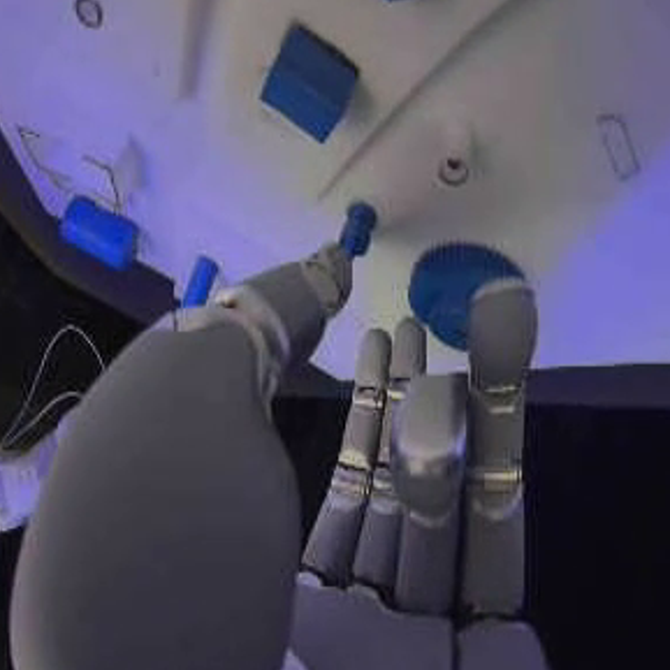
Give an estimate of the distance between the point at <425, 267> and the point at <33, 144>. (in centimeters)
Around 23 cm, point to point.
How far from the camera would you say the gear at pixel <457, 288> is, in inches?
It's roughly 6 in from the lens.
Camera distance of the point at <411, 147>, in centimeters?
It's 11 cm away.
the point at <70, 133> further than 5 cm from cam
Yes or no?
yes
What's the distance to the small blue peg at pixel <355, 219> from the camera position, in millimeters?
I'd say 140 mm.
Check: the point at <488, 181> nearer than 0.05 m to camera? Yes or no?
no
